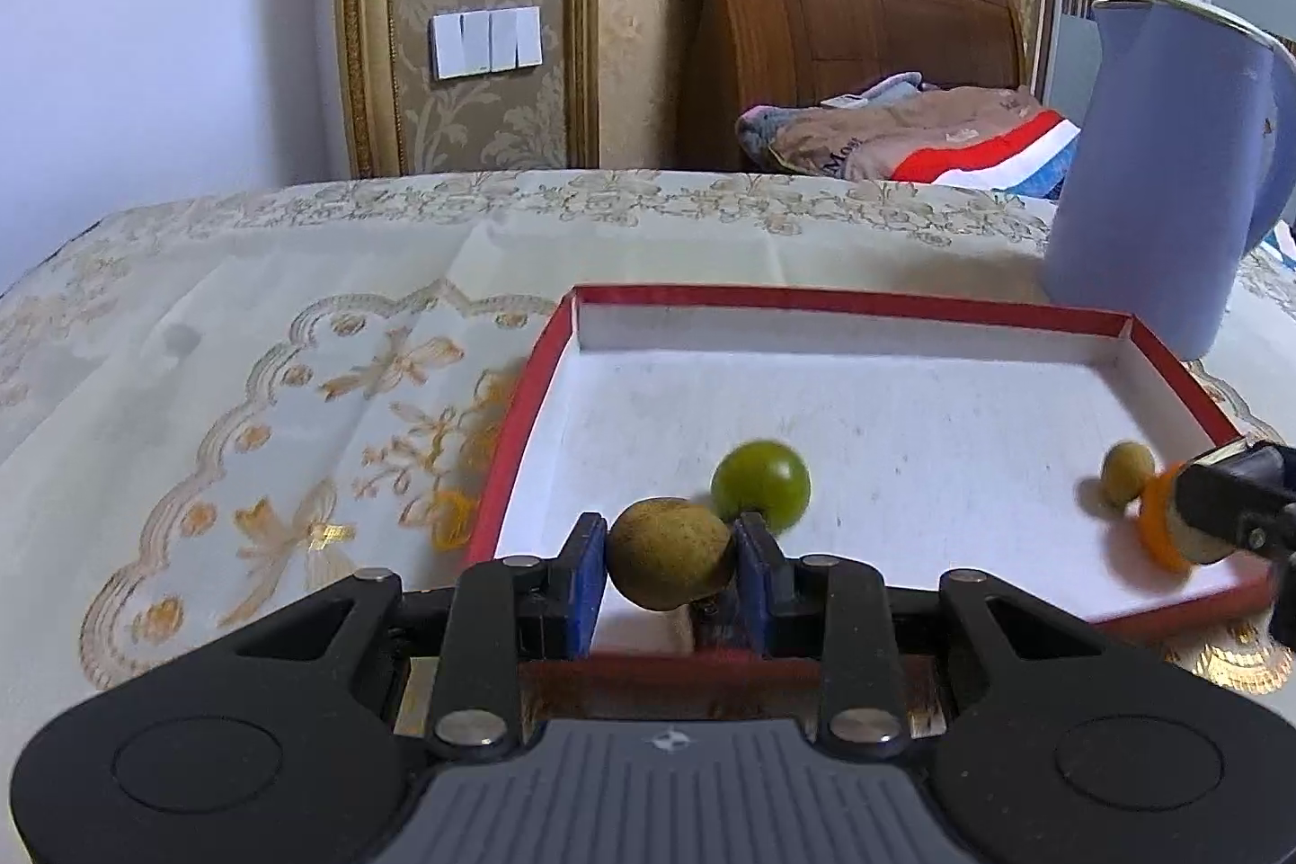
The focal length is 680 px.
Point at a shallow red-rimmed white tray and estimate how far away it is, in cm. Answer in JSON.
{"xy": [953, 429], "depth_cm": 28.7}
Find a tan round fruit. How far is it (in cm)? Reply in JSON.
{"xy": [1127, 466], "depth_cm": 23.5}
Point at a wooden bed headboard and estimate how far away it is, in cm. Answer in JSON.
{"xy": [808, 11], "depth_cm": 122.2}
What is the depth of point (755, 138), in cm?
109.5
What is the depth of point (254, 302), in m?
0.373
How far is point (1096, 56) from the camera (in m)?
2.704
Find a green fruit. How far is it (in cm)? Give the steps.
Location: (763, 477)
Edge pixels: (715, 471), (809, 496)
Size in the image = √((809 - 715)² + (496 - 471)²) = 97 px
Actual size ≈ 3.3 cm
Depth = focal length × actual size / size in the image = 680 × 3.3 / 97 = 23.1 cm
